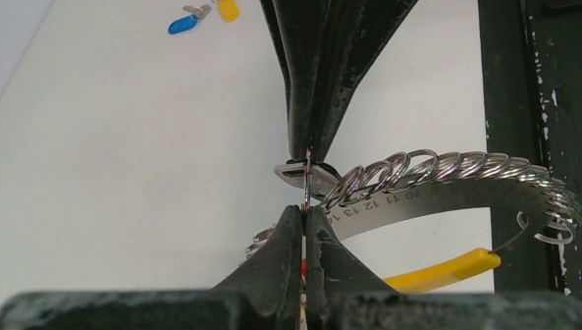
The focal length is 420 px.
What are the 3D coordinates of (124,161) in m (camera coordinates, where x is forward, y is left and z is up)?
(0.486, 0.188, 0.004)

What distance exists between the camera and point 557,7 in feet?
1.098

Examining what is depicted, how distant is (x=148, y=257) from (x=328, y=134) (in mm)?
315

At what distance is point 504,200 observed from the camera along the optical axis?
14.8 centimetres

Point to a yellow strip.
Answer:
(441, 270)

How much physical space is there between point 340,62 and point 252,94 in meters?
0.340

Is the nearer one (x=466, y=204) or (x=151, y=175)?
(x=466, y=204)

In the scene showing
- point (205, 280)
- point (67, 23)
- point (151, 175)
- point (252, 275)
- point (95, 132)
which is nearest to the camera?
point (252, 275)

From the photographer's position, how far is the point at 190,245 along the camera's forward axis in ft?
1.285

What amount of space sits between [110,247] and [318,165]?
343 millimetres

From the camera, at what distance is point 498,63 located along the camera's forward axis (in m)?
0.354

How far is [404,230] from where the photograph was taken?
1.030 ft

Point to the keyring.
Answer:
[441, 169]

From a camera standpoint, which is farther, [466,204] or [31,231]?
[31,231]

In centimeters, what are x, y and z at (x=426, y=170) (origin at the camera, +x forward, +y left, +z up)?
(14.7, -4.8, -0.2)

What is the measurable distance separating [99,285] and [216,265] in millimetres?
131

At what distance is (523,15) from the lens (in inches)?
14.37

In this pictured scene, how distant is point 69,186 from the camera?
0.506 m

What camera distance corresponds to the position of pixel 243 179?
403mm
